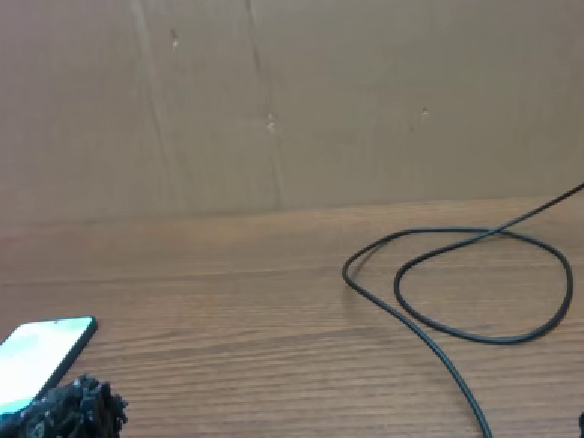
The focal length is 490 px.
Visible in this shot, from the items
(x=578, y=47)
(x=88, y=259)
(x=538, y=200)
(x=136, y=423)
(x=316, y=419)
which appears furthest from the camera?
(x=88, y=259)

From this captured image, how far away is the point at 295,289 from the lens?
47.1 centimetres

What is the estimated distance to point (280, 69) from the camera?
585 mm

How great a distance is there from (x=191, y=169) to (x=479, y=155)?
0.368 m

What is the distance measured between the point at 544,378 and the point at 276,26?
456mm

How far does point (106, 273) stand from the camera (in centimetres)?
57.1

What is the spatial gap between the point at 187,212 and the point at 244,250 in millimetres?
162

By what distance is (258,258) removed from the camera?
1.782ft

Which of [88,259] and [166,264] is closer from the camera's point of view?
[166,264]

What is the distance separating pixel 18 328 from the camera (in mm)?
477

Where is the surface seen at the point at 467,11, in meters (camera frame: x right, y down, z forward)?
(0.190, -0.225, 0.510)

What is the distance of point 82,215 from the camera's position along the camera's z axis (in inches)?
28.84

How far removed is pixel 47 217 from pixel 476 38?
2.053ft

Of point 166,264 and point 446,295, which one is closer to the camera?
point 446,295

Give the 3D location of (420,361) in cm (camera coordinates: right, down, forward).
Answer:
(9.5, 10.5, 34.9)

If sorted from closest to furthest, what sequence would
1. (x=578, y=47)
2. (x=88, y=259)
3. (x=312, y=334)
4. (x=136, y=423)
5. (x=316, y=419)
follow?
1. (x=316, y=419)
2. (x=136, y=423)
3. (x=312, y=334)
4. (x=578, y=47)
5. (x=88, y=259)

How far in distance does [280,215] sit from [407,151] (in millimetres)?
181

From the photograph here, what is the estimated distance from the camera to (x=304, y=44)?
0.566 m

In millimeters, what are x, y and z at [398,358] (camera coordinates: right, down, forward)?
(80, 105, 357)

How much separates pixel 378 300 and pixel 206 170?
34.0cm

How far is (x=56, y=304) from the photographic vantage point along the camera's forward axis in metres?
0.525

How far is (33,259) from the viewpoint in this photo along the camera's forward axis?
2.098 feet
